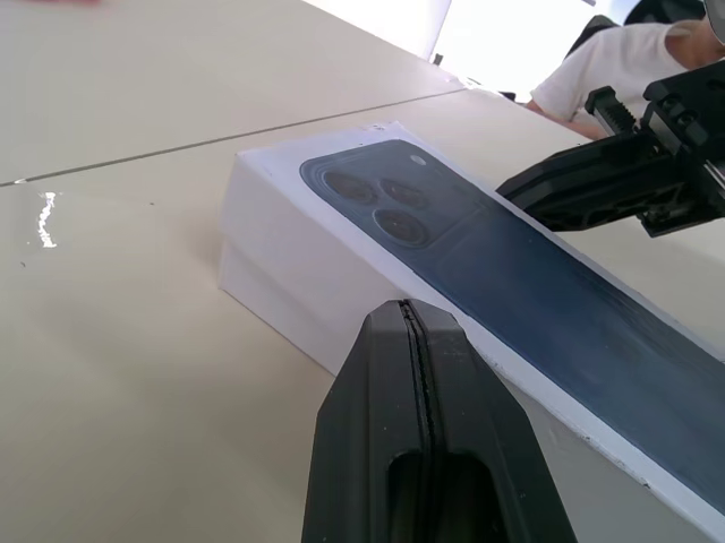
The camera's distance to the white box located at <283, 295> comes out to 12.8 centimetres.
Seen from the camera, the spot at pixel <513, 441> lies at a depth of 6.2 centimetres.
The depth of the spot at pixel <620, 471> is 9.0 centimetres.
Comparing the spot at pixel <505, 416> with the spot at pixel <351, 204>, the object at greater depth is the spot at pixel <351, 204>.
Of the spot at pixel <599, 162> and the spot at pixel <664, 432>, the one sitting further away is the spot at pixel <599, 162>.
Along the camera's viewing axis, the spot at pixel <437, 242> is 12.6 centimetres out.
